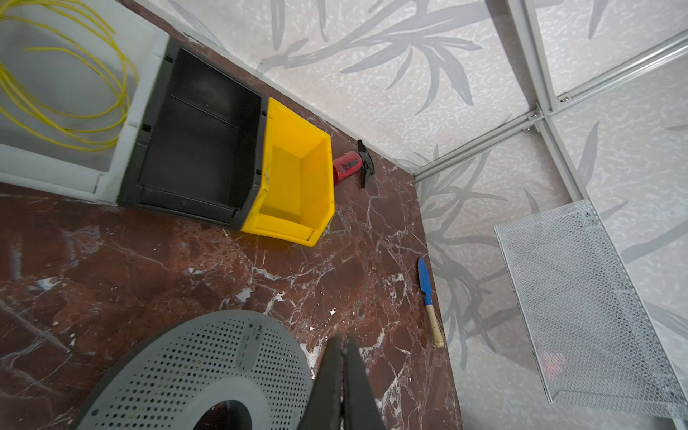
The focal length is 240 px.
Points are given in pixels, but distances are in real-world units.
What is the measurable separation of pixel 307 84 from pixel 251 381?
510 mm

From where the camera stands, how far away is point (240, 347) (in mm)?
238

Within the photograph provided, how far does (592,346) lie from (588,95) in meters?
0.536

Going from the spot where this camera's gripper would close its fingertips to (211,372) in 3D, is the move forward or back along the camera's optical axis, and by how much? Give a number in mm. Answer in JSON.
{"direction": "forward", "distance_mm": 122}

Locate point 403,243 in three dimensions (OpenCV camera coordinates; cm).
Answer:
(16.3, 7.5, 64.9)

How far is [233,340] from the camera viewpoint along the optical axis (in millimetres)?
235

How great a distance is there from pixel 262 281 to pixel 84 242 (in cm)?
18.6

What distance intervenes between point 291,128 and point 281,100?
122 millimetres

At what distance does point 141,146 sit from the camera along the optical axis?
22.2 centimetres

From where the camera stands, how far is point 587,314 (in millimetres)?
512

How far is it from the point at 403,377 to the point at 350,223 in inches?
12.25

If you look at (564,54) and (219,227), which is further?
(564,54)

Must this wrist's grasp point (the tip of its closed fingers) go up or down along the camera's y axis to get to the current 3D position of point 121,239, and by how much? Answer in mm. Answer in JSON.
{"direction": "up", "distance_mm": 26}

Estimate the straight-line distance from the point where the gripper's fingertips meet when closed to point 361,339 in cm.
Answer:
38.6

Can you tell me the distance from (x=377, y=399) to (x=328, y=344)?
433 mm

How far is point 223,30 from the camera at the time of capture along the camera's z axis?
419 millimetres

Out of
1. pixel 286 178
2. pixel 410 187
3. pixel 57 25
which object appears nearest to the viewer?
pixel 57 25

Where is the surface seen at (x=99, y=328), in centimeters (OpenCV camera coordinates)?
(-22.5, 9.8, 22.2)

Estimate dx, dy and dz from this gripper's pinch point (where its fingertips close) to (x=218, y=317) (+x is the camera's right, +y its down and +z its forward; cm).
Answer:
(-11.9, 4.2, 13.8)

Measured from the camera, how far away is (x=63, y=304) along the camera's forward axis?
21.2cm

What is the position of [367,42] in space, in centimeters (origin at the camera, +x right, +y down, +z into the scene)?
(4.8, -30.8, 46.3)

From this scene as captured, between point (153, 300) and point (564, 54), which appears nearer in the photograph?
point (153, 300)

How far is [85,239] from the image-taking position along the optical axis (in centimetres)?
23.3

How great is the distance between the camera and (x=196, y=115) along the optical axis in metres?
0.346

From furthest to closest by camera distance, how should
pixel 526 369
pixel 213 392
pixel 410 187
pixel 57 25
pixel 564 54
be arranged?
1. pixel 410 187
2. pixel 526 369
3. pixel 564 54
4. pixel 57 25
5. pixel 213 392

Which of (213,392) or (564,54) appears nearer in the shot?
(213,392)

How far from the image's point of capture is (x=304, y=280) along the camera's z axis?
0.395 m
